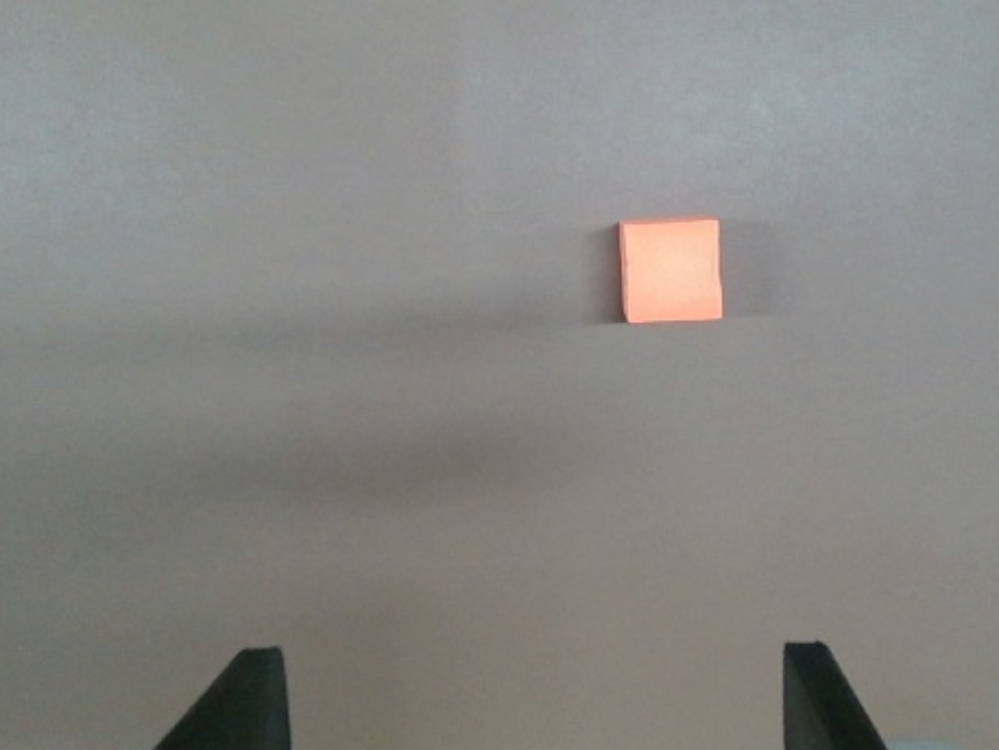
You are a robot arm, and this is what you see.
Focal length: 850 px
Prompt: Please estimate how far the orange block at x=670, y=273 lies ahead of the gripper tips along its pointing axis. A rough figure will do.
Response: around 40cm

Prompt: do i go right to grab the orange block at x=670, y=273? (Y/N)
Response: Y

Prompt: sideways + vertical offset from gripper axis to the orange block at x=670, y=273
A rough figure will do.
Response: right by 7cm, up by 6cm

